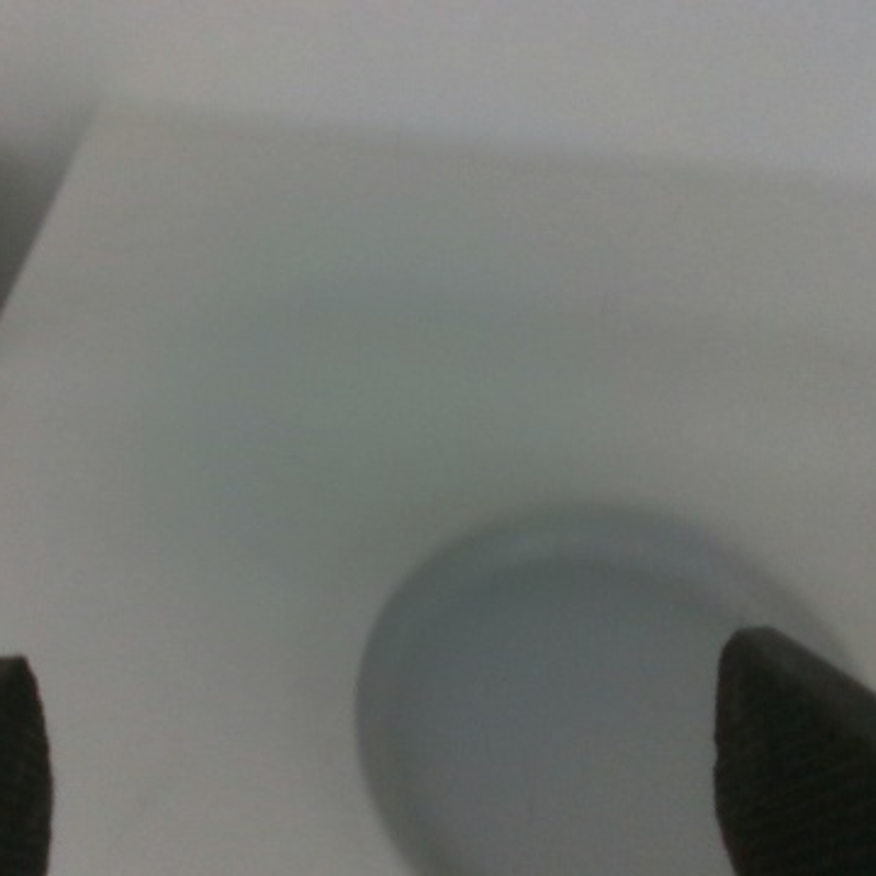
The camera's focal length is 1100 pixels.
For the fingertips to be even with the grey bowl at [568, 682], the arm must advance 0.243 m.
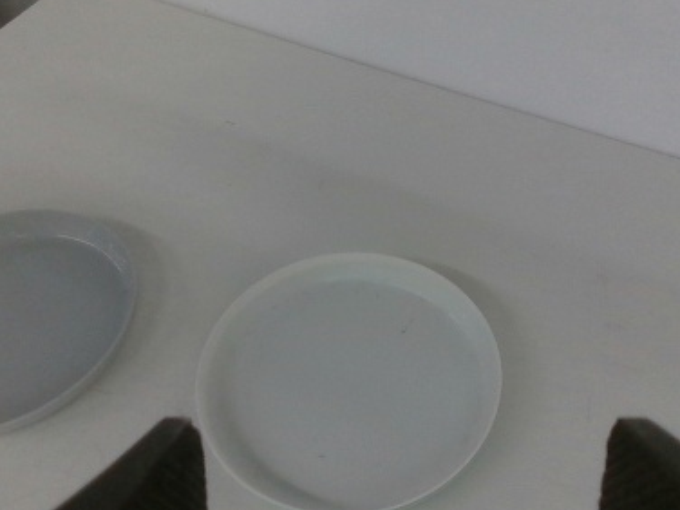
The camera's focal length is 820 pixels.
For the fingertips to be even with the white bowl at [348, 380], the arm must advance 0.358 m.
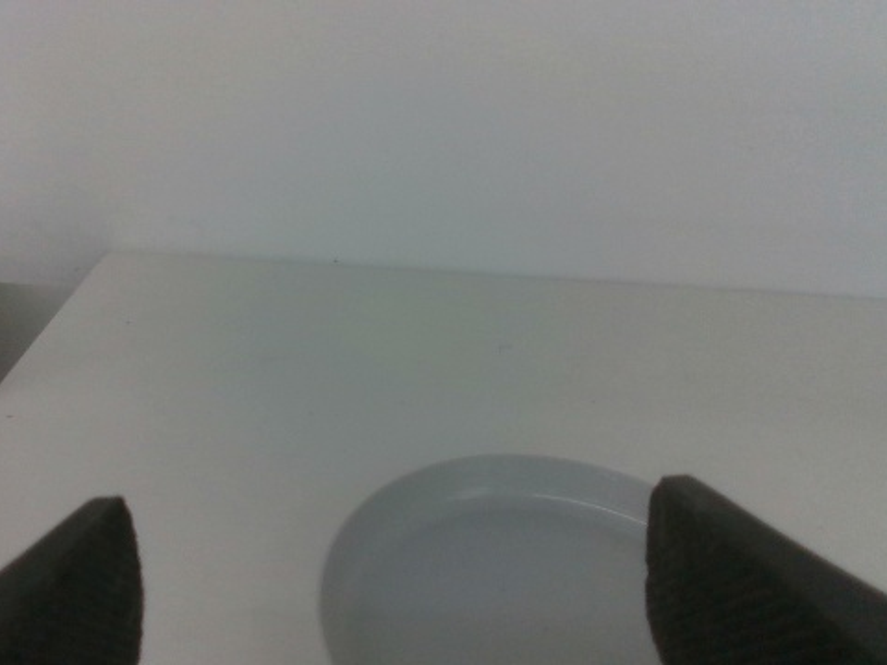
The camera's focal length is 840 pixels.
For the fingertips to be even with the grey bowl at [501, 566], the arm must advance 0.197 m.
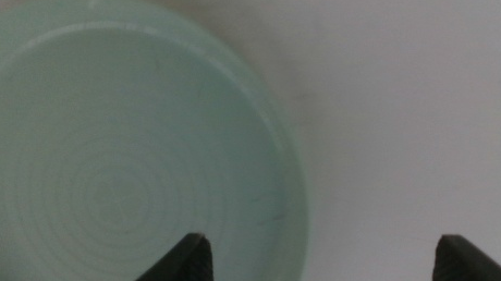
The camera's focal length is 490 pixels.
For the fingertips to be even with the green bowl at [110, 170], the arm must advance 0.105 m.
